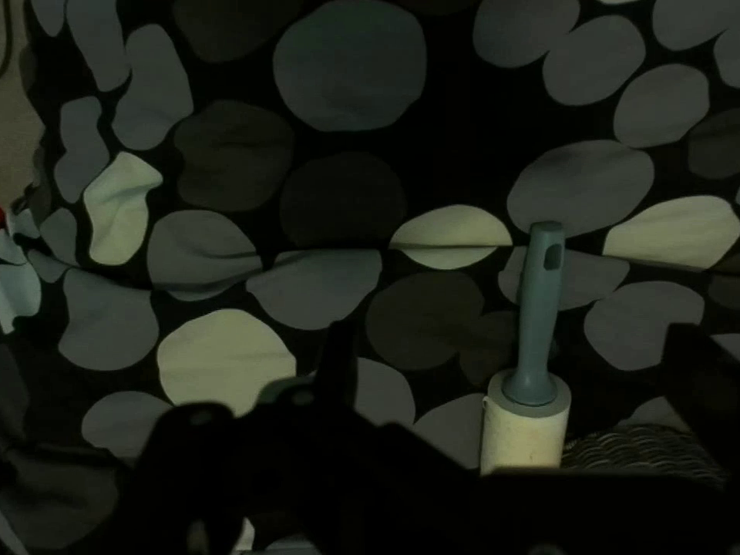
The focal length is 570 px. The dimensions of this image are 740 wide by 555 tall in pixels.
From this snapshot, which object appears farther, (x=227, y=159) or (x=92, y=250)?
(x=92, y=250)

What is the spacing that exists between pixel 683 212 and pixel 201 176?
311 mm

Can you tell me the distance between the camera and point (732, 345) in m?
0.42

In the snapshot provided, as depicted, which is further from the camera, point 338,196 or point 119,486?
point 119,486

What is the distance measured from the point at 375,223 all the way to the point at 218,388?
0.581 ft

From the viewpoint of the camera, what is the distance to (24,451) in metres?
0.50

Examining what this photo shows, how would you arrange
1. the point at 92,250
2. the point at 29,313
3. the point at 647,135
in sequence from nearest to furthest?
the point at 647,135
the point at 92,250
the point at 29,313

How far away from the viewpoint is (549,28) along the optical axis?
0.30 metres

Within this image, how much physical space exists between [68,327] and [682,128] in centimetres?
44.7

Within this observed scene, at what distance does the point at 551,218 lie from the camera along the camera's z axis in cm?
36.4

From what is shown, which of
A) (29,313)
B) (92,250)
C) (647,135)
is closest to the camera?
(647,135)

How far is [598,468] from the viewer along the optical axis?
439mm

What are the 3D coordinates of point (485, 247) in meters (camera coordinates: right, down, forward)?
(0.078, -0.020, 0.376)

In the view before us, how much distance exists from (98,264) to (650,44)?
385mm

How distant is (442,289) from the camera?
1.268ft

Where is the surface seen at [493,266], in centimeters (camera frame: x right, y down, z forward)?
(8.4, -0.8, 37.9)

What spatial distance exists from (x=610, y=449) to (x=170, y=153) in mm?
397

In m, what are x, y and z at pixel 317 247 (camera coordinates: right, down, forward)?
(-0.034, -0.020, 0.374)

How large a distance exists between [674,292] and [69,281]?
1.448ft

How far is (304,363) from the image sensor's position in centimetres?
41.0

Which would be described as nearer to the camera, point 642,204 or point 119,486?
point 642,204

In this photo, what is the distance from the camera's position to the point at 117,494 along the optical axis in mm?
469

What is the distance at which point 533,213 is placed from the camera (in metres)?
0.36
